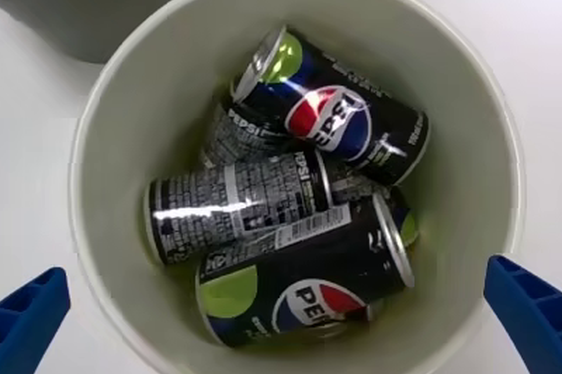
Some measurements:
**Can you estimate how wide the can located at (335, 263) actually is?
A) 0.101 m
B) 0.027 m
C) 0.052 m**
C)

**Determine the length of the can located at (335, 263).
A) 0.176 m
B) 0.109 m**
B)

**what depth is the can located at (335, 263) at
A) 0.162 m
B) 0.273 m
C) 0.096 m
D) 0.057 m**
B)

